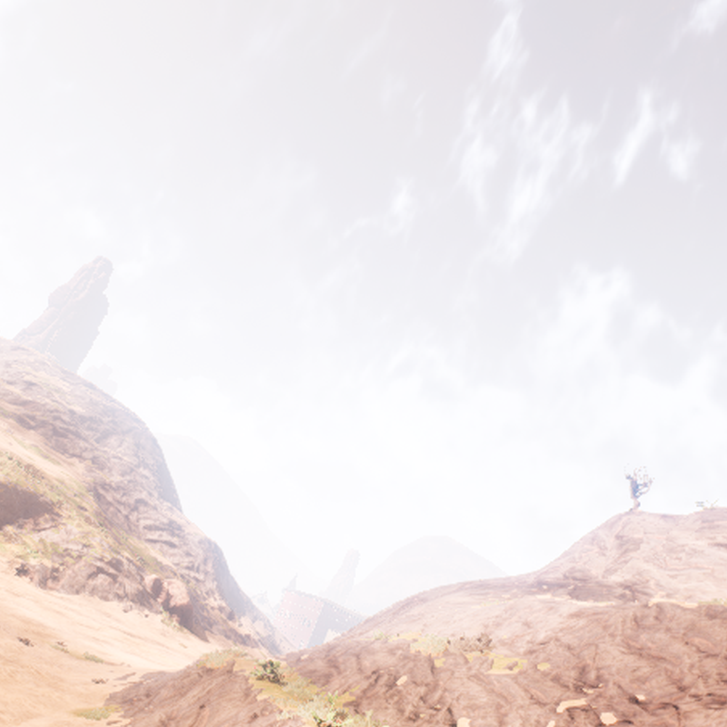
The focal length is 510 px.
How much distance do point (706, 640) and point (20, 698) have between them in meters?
15.0

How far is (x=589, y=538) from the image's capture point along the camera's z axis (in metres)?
39.1

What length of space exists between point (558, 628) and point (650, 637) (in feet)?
9.24

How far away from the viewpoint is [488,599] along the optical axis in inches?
1049

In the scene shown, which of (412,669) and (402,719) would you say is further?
(412,669)

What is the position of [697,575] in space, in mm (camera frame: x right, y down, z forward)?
(18686, 12271, 30198)

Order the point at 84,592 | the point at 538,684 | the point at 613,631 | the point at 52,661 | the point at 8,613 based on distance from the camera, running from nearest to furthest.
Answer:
the point at 538,684 → the point at 613,631 → the point at 52,661 → the point at 8,613 → the point at 84,592

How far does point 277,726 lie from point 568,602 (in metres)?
12.5

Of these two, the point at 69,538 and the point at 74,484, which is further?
the point at 74,484

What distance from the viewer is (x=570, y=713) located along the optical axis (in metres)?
9.29

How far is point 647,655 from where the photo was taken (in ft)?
37.1

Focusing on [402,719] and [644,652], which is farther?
[644,652]

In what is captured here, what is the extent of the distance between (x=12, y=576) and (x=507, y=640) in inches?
949

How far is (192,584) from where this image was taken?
53.3 m

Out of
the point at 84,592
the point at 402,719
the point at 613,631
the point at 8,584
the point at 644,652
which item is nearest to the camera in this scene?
the point at 402,719

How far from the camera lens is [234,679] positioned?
35.2 ft

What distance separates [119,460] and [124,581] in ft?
108

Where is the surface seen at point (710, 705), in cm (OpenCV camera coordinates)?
(591, 595, 894)

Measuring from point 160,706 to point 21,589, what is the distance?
56.2 ft

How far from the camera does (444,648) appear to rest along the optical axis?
12.7 metres

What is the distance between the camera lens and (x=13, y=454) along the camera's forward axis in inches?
1503

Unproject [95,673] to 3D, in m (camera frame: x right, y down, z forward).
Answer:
(-8.25, 9.59, 14.07)

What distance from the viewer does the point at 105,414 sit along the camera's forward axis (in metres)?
71.0
